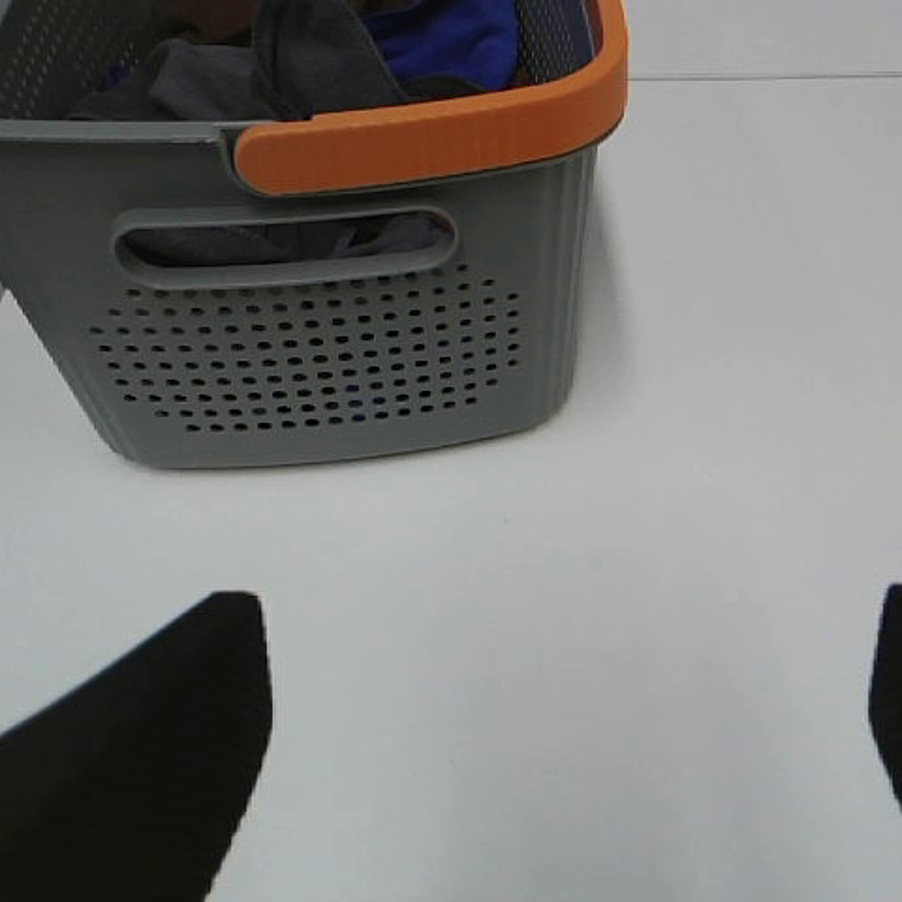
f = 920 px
Give the pixel coordinates of a grey basket.
(350, 359)
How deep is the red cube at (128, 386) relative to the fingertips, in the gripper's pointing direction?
not in frame
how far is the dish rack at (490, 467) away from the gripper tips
not in this picture
